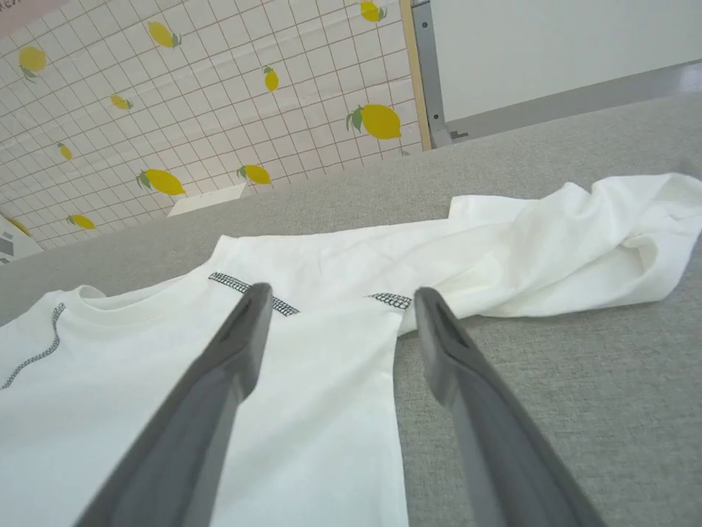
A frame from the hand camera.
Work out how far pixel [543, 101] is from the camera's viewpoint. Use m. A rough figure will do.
0.94 meters
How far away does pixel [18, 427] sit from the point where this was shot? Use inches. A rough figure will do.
8 inches
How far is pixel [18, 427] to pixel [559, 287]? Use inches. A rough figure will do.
12 inches
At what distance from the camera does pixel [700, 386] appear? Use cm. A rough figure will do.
14 centimeters
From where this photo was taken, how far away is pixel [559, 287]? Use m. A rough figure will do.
0.18 meters
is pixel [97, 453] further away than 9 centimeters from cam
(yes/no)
Yes
